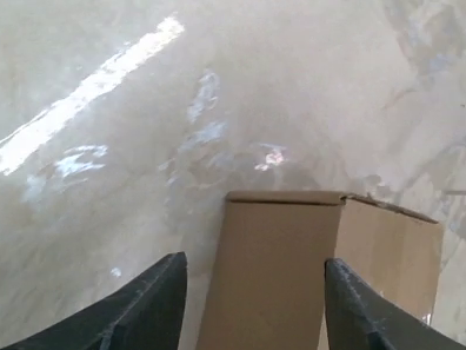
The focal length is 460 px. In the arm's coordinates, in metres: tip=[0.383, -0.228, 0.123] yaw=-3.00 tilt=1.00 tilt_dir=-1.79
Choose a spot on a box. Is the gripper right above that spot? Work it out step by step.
Box: pixel (273, 305)
Spot straight below the gripper: (160, 246)
Offset right in the image ~ 0.032 m
Offset up in the image ~ -0.023 m
Image right, in the arm's axes = (cos(yaw), sin(yaw)) = (cos(-3.00), sin(-3.00)) = (-0.990, -0.141)
Image up, in the arm's axes = (-sin(yaw), cos(yaw)) = (0.141, -0.990)
Move = offset right * image right + offset up * image up = 0.032 * (-0.990, -0.141) + (-0.023) * (0.141, -0.990) = (-0.035, 0.018) m
New position = tip + move = (0.383, -0.228) + (-0.035, 0.018) = (0.348, -0.210) m
Length of the move = sqrt((-0.035)**2 + 0.018**2) = 0.039 m
Lined up (within 0.02 m)? 0.039 >= 0.02, so no
